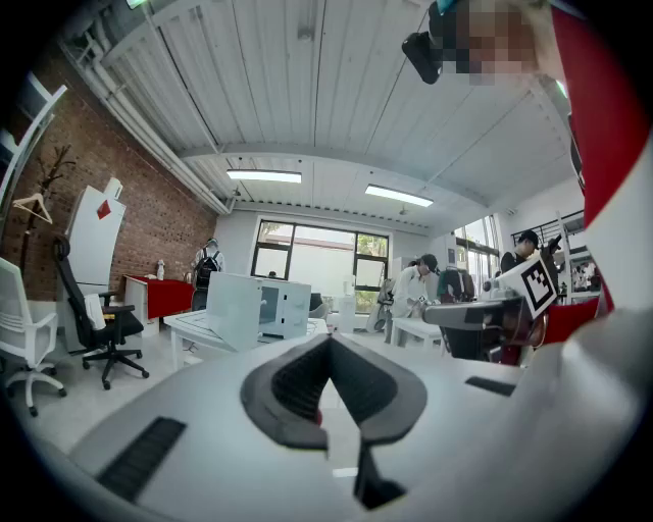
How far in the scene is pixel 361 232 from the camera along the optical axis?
4.059m

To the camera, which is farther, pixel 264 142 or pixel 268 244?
pixel 268 244

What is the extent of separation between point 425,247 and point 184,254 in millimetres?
5898

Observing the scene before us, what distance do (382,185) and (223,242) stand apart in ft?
12.089

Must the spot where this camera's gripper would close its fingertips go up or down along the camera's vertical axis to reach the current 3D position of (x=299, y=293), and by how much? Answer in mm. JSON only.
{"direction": "down", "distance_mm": 85}

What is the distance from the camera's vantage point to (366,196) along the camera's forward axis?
9.641ft

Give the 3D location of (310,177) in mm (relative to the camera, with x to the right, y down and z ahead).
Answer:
(-299, -1468, 2543)

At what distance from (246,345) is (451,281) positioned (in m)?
4.777

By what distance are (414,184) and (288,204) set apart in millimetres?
2766

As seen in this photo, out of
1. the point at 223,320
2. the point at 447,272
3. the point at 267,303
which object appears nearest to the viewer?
the point at 223,320

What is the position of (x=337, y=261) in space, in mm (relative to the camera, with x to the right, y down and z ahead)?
(247, 37, 3879)

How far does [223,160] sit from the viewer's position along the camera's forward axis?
2.052 metres

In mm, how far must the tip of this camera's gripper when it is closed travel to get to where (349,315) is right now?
3289

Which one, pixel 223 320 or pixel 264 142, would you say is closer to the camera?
pixel 223 320

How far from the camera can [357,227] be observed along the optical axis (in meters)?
3.901

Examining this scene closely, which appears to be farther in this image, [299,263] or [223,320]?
[299,263]

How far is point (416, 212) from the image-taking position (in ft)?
10.697

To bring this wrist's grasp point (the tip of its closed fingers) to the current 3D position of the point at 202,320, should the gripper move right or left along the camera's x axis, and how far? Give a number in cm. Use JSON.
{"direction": "left", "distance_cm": 62.9}

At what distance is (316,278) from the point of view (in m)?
3.748

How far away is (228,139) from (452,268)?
586.4 cm

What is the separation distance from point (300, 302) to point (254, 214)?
361.2 centimetres

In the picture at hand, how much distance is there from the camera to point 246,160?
2105mm

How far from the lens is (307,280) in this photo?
146.20 inches

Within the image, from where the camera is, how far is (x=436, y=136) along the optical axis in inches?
53.20

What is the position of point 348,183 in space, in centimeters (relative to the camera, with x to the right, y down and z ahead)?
(37.7, -139.1, 258.7)

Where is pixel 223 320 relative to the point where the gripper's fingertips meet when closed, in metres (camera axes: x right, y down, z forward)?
(-0.381, 0.166, 0.364)

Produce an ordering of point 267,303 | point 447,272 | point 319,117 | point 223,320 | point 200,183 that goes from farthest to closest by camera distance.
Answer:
point 447,272 → point 200,183 → point 319,117 → point 267,303 → point 223,320
